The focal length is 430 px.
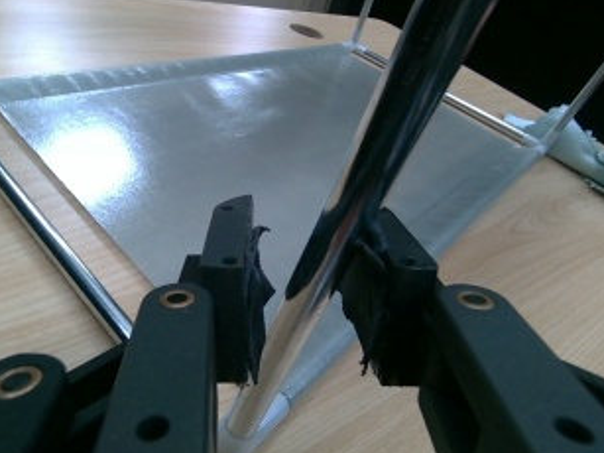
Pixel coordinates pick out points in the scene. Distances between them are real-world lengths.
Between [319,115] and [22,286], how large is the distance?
0.288 meters

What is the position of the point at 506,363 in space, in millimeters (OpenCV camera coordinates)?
(26, 17, 57)

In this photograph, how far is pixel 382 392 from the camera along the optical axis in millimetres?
191

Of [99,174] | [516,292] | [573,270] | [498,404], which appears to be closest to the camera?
[498,404]

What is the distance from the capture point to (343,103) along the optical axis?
0.428 m

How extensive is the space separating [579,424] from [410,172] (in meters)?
0.324

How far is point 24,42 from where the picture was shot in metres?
0.322

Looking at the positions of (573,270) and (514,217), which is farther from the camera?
(514,217)

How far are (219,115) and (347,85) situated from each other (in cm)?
19.0

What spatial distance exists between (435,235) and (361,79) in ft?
0.866

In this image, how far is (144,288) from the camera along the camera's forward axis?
188mm

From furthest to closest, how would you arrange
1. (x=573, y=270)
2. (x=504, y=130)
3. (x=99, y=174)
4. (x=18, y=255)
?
1. (x=504, y=130)
2. (x=573, y=270)
3. (x=99, y=174)
4. (x=18, y=255)

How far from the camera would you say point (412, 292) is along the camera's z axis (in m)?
0.075

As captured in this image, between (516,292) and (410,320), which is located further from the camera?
(516,292)

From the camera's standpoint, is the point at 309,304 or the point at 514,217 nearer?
the point at 309,304

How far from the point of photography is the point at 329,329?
0.210m

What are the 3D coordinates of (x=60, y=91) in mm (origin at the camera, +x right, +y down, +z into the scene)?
(-171, -96, 284)

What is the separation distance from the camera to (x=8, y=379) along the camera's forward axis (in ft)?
0.166

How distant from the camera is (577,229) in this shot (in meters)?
0.376

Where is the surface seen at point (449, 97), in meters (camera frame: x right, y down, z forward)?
(0.172, -0.152, 0.525)

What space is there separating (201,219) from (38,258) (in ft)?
0.280

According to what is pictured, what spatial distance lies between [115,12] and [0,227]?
0.334 metres

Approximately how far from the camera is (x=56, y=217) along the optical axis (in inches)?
7.91
